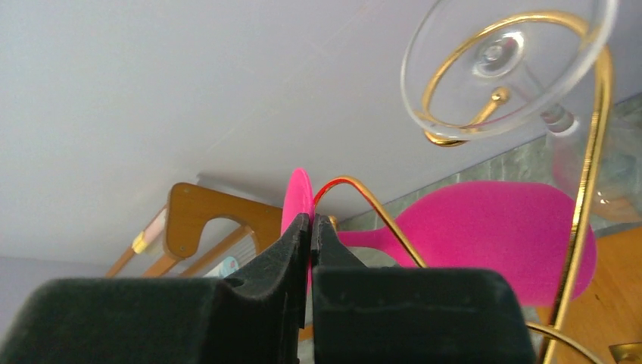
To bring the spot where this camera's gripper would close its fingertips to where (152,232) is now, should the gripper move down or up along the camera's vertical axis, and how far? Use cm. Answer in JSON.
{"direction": "down", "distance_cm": 5.6}

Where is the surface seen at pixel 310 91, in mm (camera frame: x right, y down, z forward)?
(-16, -90, 332)

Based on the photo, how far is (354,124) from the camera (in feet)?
1.249

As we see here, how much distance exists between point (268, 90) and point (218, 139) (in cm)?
10.6

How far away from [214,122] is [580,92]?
15.67 inches

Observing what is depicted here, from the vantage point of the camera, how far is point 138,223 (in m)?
0.595

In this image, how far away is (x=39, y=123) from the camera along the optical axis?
1.153 ft

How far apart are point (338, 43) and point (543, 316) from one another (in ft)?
1.187

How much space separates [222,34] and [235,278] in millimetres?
248

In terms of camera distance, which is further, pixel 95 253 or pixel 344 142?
pixel 95 253

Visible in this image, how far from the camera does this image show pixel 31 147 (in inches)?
15.19

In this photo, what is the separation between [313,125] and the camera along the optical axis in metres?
0.379

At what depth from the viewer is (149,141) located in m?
0.390

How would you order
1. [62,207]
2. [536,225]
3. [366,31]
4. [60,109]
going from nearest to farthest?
[536,225]
[366,31]
[60,109]
[62,207]

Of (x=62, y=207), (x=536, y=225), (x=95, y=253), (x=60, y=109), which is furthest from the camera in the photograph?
(x=95, y=253)

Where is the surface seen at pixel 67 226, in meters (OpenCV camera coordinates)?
(-0.469, 0.083, 0.588)

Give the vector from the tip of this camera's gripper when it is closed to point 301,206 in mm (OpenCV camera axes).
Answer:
(-7, -6, 12)

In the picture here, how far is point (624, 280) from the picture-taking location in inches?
11.94

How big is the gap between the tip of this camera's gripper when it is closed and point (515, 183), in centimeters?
12.4

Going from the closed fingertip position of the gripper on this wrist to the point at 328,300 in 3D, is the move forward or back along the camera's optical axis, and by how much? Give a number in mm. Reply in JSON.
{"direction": "back", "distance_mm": 116}

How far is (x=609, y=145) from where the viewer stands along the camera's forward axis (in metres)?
0.355

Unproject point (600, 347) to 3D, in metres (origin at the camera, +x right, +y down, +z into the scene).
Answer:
(0.256, 0.156, 0.303)

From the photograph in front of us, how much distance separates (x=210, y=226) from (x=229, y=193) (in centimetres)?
12.1

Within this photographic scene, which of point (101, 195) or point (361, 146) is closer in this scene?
point (361, 146)

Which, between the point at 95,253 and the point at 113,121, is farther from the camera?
the point at 95,253

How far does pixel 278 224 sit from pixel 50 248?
20.72 inches

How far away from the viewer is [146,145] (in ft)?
1.303
